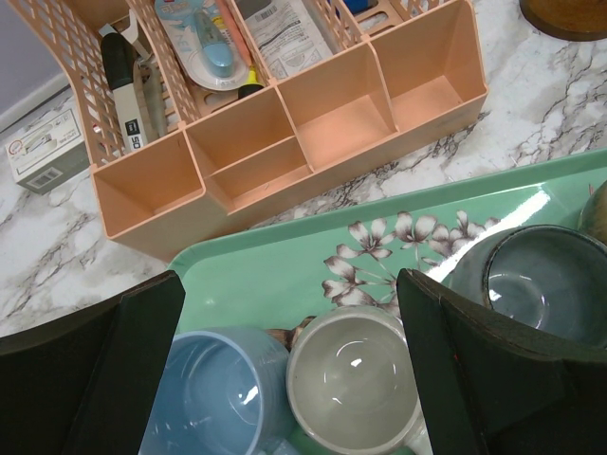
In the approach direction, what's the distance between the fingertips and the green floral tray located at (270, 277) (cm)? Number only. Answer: 10.0
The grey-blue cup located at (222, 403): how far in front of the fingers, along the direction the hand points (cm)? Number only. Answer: 0.6
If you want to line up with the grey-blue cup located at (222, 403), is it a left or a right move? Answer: left
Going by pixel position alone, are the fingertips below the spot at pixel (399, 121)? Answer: yes
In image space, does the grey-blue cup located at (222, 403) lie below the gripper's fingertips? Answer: yes
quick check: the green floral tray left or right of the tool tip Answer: left
